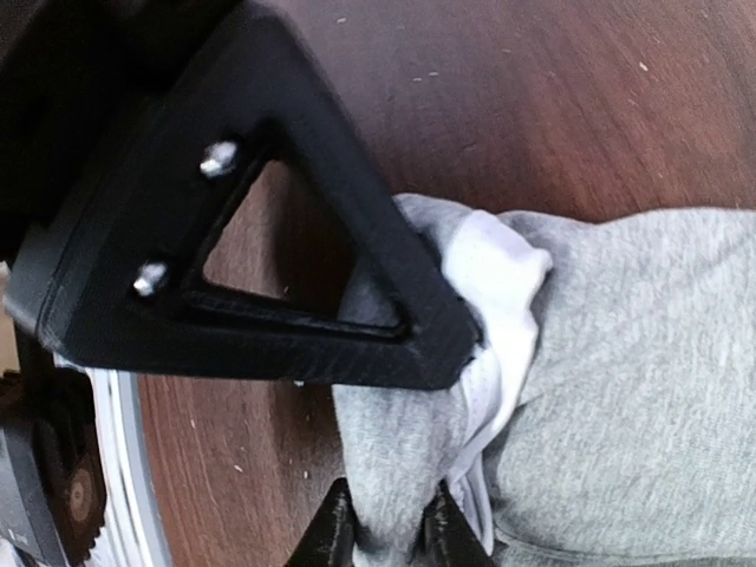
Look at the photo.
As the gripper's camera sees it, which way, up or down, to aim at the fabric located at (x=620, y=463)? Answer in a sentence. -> In the wrist camera image, pointing straight at the fabric located at (x=620, y=463) requires the gripper to move up.
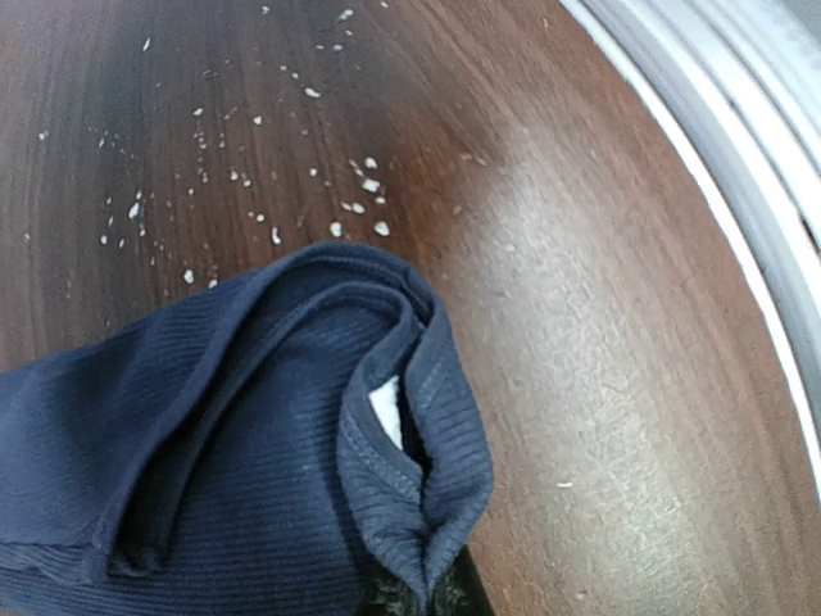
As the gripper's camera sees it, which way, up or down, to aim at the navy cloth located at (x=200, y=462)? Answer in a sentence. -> In the wrist camera image, pointing straight at the navy cloth requires the gripper to move up.
